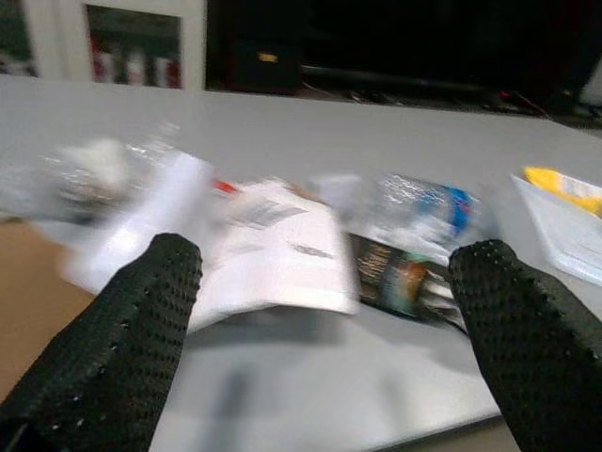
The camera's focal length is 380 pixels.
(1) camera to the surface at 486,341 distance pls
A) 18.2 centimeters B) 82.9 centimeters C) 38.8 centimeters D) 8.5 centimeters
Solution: D)
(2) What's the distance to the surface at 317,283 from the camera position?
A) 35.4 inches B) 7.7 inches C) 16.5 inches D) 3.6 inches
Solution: B)
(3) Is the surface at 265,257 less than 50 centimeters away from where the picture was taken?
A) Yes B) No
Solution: A)
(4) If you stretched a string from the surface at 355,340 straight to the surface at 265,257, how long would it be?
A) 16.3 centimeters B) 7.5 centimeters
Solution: B)
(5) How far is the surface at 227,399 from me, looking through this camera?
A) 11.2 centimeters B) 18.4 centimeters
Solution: B)
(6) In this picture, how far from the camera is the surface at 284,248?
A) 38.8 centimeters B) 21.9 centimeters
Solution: B)
